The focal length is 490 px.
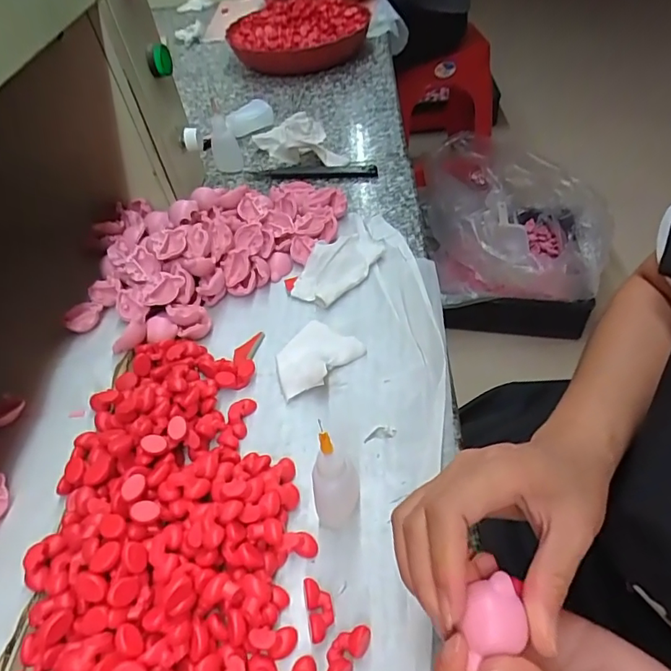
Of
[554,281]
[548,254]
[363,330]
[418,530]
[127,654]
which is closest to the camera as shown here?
[418,530]

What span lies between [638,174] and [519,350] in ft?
2.145

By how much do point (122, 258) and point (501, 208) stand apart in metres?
1.344

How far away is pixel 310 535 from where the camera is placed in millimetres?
303

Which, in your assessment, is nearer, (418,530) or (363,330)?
(418,530)

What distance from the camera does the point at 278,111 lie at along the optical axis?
28.83 inches

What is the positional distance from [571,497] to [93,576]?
0.245m

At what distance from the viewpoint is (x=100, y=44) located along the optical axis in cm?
41.6

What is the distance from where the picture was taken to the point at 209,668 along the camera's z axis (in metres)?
0.245

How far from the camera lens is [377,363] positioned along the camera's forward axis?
38.6 cm

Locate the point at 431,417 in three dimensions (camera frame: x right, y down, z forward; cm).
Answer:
(6.7, 5.8, 34.9)

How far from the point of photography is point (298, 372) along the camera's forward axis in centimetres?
37.6

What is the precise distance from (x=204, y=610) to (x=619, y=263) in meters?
1.284

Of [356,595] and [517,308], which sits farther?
[517,308]

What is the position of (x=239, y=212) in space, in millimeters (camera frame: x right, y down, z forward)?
(-93, -118, 476)

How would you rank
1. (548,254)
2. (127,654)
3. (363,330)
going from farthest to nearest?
(548,254) → (363,330) → (127,654)

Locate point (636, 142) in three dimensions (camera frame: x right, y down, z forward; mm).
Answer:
(915, -587, 1507)

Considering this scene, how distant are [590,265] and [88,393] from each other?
1.248 meters

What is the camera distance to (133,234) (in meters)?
0.471

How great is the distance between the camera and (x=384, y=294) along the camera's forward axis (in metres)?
0.436

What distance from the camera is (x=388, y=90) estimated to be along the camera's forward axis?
749 millimetres

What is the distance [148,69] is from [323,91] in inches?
14.27

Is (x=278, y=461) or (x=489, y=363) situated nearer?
(x=278, y=461)
